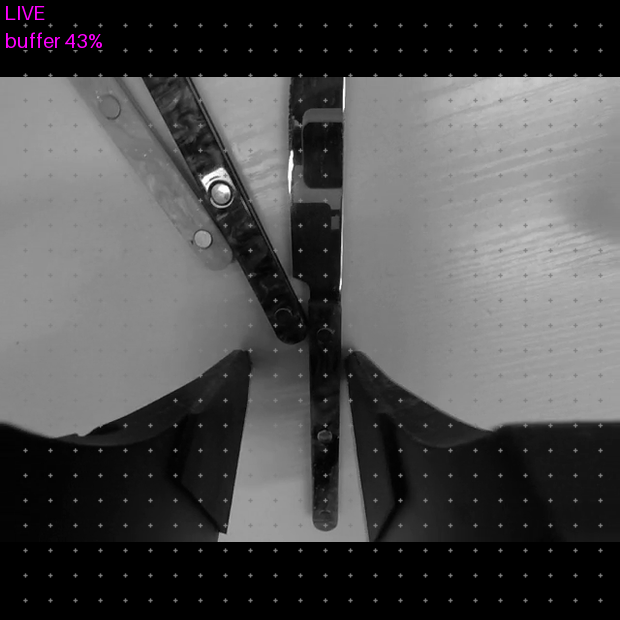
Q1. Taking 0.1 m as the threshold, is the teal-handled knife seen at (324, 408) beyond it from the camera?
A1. yes

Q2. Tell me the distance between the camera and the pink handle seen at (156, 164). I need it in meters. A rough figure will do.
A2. 0.12 m

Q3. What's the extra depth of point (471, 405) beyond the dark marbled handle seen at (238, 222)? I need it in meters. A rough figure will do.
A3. 0.03 m

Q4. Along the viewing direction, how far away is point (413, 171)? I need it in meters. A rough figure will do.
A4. 0.12 m

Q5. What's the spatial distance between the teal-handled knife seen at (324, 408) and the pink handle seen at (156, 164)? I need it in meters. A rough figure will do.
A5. 0.11 m

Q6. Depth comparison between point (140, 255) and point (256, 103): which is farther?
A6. point (140, 255)

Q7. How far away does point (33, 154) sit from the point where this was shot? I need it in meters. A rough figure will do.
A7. 0.12 m

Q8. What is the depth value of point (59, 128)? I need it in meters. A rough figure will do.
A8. 0.12 m

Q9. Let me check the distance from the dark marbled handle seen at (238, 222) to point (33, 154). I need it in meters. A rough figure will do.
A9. 0.07 m

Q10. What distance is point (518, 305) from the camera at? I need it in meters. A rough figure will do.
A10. 0.14 m

